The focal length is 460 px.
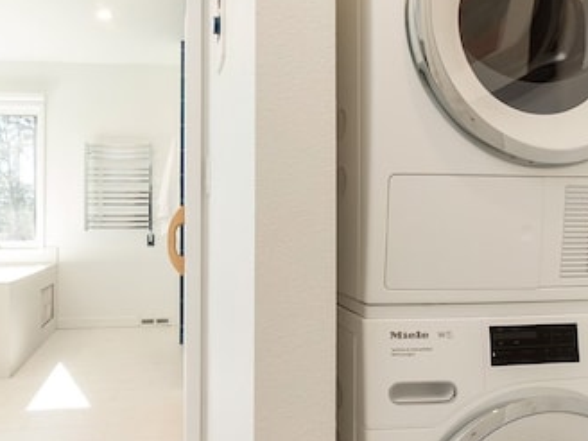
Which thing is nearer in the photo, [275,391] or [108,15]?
[275,391]

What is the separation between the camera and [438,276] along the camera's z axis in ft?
2.86

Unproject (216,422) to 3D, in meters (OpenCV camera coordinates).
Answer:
(-0.22, 0.53, 1.25)

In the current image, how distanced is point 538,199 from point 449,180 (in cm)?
18

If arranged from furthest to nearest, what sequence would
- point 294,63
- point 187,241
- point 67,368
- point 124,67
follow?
point 124,67, point 67,368, point 187,241, point 294,63

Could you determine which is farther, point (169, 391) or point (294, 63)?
point (169, 391)

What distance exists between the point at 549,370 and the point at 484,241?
0.26 metres

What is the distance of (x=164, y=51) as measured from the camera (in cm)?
375

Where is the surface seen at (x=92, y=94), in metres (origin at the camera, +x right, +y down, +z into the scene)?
(-1.88, -1.18, 3.97)

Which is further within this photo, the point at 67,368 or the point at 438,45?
the point at 67,368

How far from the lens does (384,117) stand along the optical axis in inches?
32.0

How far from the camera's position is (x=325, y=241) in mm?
678

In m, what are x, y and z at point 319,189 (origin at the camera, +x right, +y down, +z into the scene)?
(0.03, -0.05, 0.67)

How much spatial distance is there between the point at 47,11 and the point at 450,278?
321 centimetres

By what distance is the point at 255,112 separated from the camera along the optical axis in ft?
2.08

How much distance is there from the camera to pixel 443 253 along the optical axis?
2.86 ft

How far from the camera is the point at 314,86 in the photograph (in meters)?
0.65

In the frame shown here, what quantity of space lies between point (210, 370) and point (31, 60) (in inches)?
146

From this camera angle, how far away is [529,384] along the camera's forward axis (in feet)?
3.04

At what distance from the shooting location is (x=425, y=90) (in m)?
0.83

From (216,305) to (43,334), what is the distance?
300 cm

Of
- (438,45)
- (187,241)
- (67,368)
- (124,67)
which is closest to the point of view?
(438,45)

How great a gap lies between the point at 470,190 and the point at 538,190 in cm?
13
